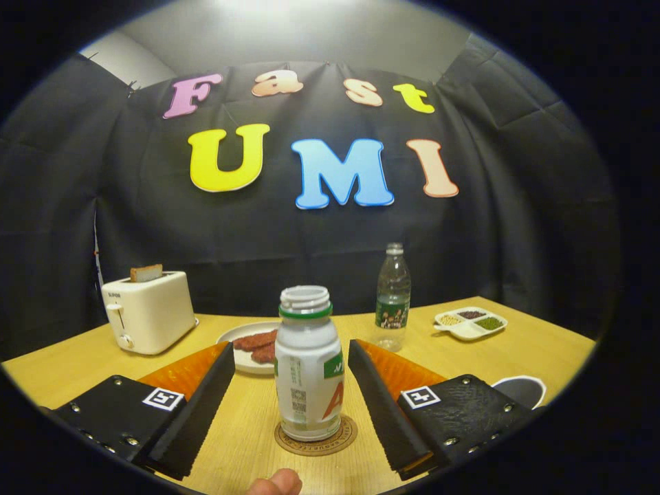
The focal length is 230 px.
> Need depth of the spot at (226, 379) from the camera. (in cm) Answer in JSON.
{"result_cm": 10.2}
> The spot at (225, 333) from the spot at (346, 159), distance, in cm? Answer in JSON.
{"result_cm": 72.1}
> Depth to the spot at (115, 289), please. (in cm) Answer in JSON.
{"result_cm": 23.2}
